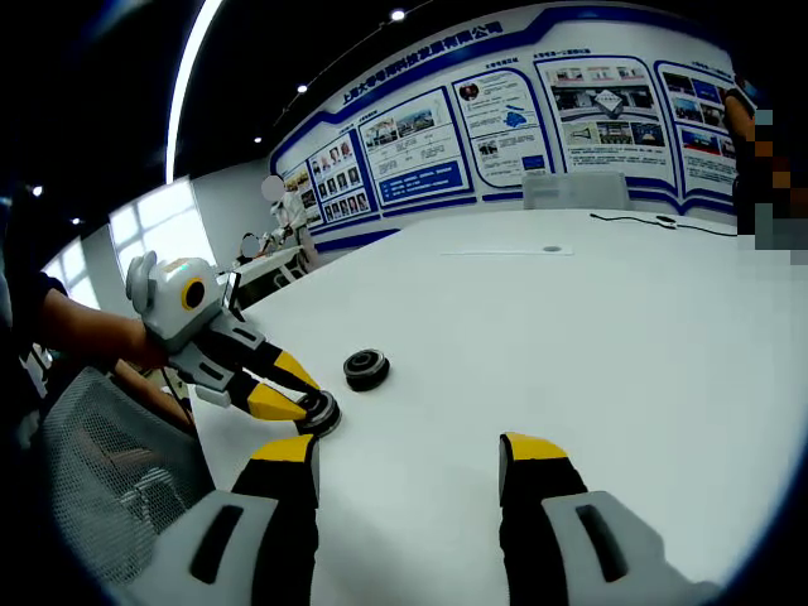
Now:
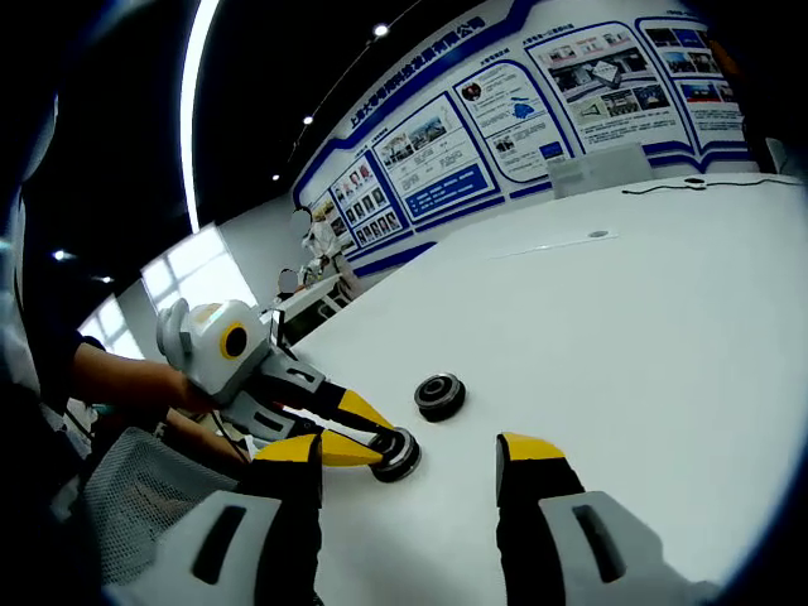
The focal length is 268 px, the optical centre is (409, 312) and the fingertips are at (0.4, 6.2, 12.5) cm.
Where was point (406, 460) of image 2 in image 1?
[326, 420]
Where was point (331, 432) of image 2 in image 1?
[265, 386]
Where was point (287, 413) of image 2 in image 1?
[228, 365]
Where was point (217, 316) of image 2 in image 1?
[181, 269]
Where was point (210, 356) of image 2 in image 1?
[171, 304]
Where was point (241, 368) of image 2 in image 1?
[195, 320]
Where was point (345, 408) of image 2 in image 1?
[280, 366]
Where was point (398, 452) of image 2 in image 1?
[320, 412]
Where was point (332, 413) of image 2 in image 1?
[268, 370]
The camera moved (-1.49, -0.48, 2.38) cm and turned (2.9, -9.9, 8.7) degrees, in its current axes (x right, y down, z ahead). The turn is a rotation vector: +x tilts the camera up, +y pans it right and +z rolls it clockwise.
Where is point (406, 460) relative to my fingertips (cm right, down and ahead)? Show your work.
Same point in image 1: (326, 420)
Lens distortion: too large to triangulate
Depth by eye ≈ 16.7 cm
Right of the camera ≈ -0.2 cm
Down from the camera ≈ 10.3 cm
From the fingertips = (right, down, depth) - fingertips = (-0.2, 10.3, 16.7) - (0.4, 6.2, 12.5) = (-0.6, 4.1, 4.2) cm
Between the fingers? no
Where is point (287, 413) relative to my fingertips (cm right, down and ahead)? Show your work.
Same point in image 1: (228, 365)
Lens distortion: too large to triangulate
Depth by eye ≈ 18.9 cm
Right of the camera ≈ -9.8 cm
Down from the camera ≈ 8.1 cm
From the fingertips = (right, down, depth) - fingertips = (-9.8, 8.1, 18.9) - (0.4, 6.2, 12.5) = (-10.2, 1.9, 6.4) cm
Between the fingers? no
